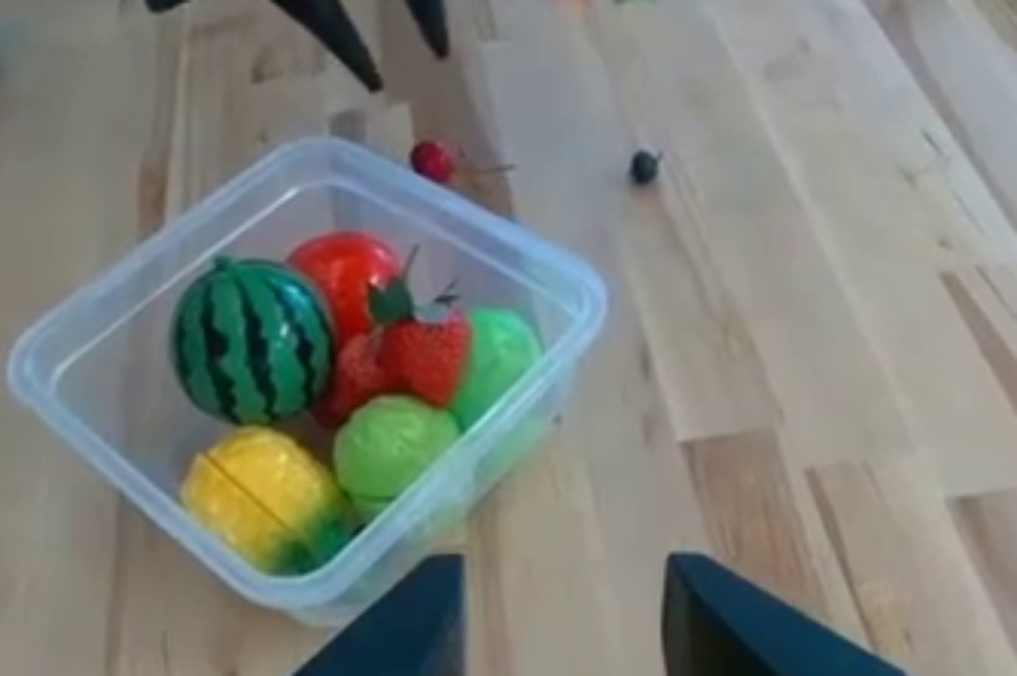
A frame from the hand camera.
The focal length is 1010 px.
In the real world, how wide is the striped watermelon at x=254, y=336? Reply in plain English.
Maybe 5.9 centimeters.

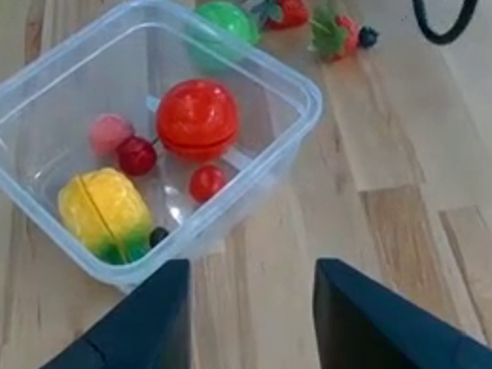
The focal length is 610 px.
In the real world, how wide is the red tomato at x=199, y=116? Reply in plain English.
Maybe 5.3 centimeters.

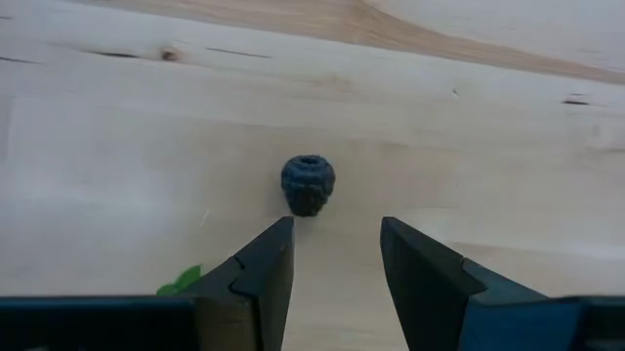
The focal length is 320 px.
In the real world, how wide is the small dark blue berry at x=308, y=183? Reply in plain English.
Maybe 2.2 centimeters.

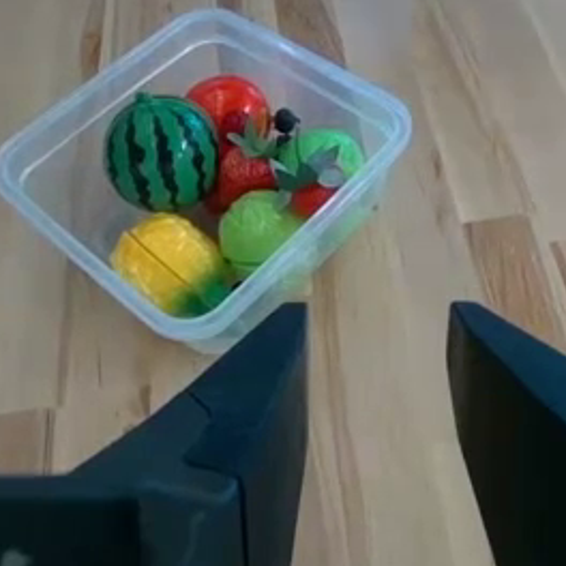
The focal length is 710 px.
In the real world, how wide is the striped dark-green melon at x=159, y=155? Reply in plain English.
Maybe 5.8 centimeters.

